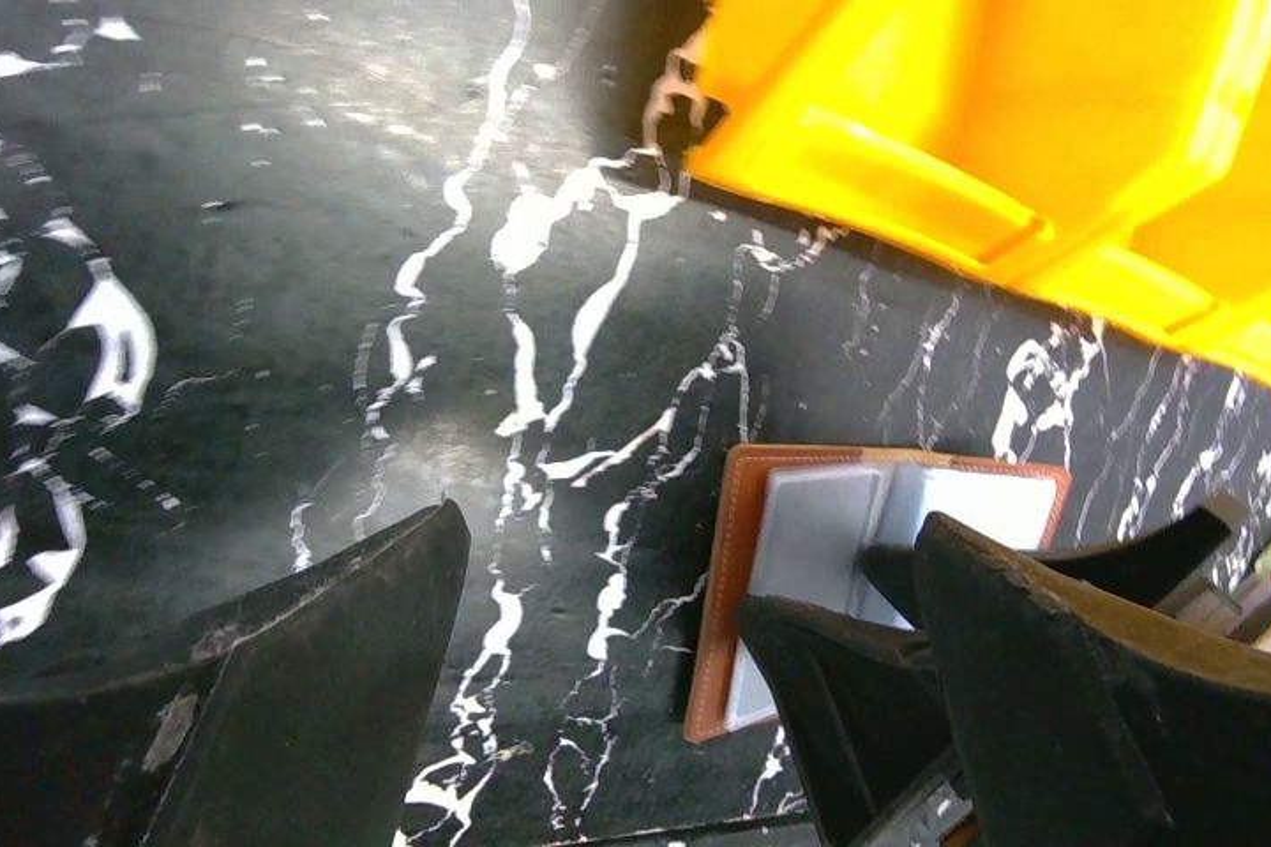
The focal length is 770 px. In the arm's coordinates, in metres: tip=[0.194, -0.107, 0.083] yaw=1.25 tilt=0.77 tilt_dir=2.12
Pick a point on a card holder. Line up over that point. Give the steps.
Card holder: at (729, 584)
Spot straight below the gripper: (544, 426)
Gap right in the picture ≈ 0.059 m
Gap up in the picture ≈ -0.065 m
Picture right, in the arm's axes = (cos(yaw), sin(yaw)) = (cos(1.25), sin(1.25)) = (0.315, 0.949)
Picture up, in the arm's axes = (-sin(yaw), cos(yaw)) = (-0.949, 0.315)
Move = gap right × picture right + gap up × picture up = 0.059 × (0.315, 0.949) + (-0.065) × (-0.949, 0.315) = (0.080, 0.036) m
New position = tip + move = (0.194, -0.107) + (0.080, 0.036) = (0.274, -0.071) m
Distance to move = √(0.080² + 0.036²) = 0.088 m
Lined up before moving (within 0.02 m)? 0.088 ≥ 0.02, so no
